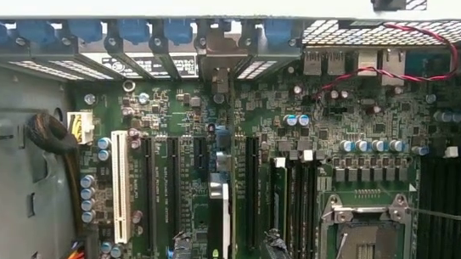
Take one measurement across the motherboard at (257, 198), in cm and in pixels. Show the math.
True size ≈ 27.2 cm
Opposite edges: (83, 221), (419, 177)
Apparent size = √((419 - 83)² + (221 - 177)²) = 339 px
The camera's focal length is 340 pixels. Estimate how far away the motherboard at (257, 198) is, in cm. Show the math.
Distance = focal length × true size / apparent size = 340 × 27.2 / 339 = 27.3 cm
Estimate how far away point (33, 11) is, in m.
0.108
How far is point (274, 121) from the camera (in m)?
0.264
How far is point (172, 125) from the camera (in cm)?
26.2
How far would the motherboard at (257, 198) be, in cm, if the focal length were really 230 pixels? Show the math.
Distance = focal length × true size / apparent size = 230 × 27.2 / 339 = 18.5 cm
